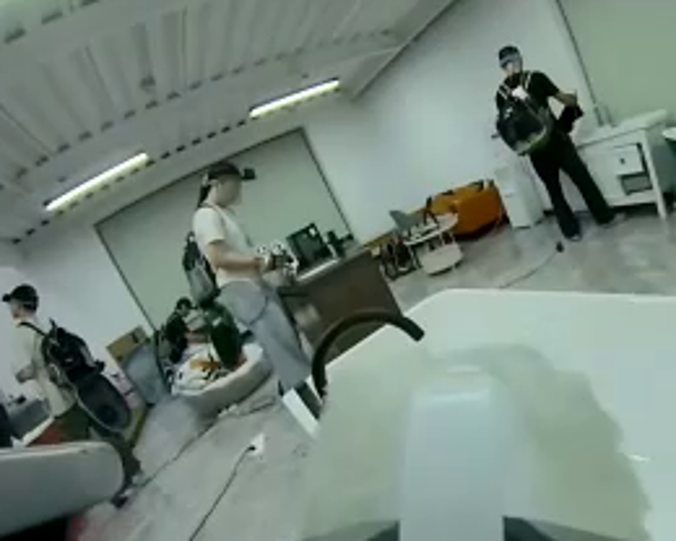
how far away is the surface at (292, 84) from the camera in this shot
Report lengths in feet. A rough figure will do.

17 feet

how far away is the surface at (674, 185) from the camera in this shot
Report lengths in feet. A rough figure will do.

8 feet

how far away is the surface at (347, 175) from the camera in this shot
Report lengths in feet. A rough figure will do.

21 feet

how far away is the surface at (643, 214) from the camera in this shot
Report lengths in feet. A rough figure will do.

9 feet

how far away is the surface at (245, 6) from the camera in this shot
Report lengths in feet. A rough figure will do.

10 feet

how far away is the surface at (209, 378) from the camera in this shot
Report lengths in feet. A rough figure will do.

11 feet

